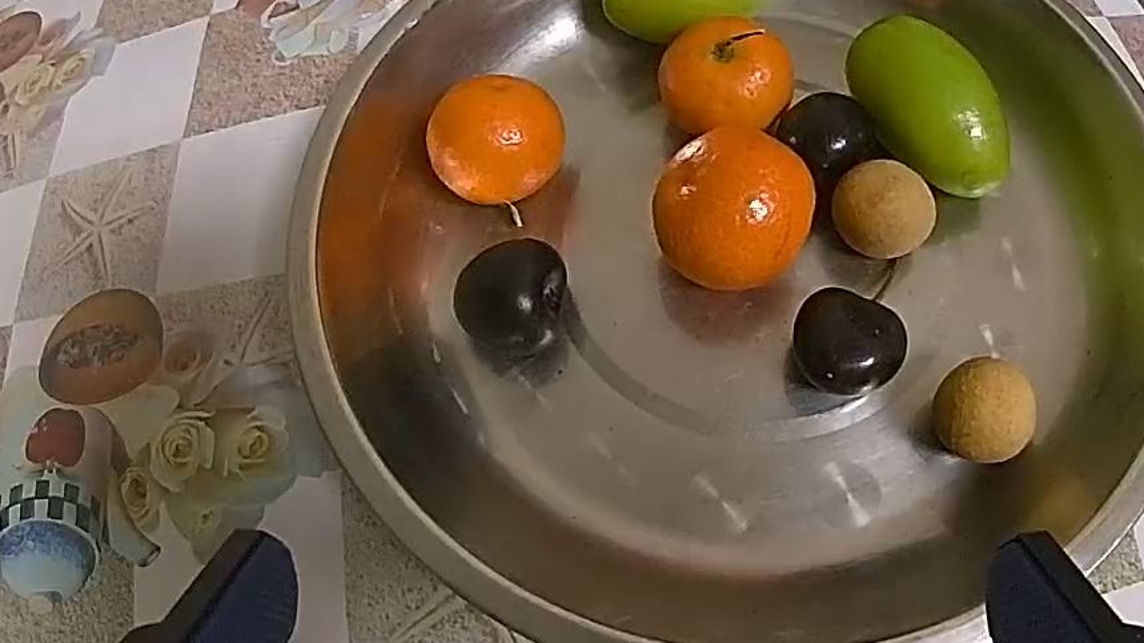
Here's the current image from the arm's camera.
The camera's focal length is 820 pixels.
<question>Measuring sideways from the dark fruit at column 850, row 341, which edge of the frame, left or right, could a ruler reach only in the longest distance?</question>
<answer>left</answer>
<question>Along a one-metre shelf, which could you line up more of, end to end: the dark fruit at column 850, row 341 or the steel bowl at column 679, row 515?</question>
<answer>the dark fruit</answer>
<question>Suppose the length of the steel bowl at column 679, row 515 minus the length of the dark fruit at column 850, row 341 came out below zero. Must something have gone wrong?</question>
<answer>yes</answer>
